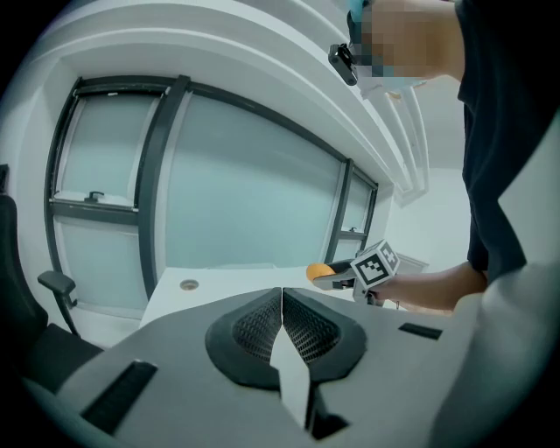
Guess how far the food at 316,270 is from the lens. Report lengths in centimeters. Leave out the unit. 34.9
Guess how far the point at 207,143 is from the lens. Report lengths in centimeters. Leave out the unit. 73.6
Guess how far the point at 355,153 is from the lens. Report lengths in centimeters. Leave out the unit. 122.9
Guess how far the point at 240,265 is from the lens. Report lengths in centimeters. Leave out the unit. 104.5
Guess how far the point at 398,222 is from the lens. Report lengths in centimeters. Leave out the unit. 227.8
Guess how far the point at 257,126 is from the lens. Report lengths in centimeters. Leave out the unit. 87.5
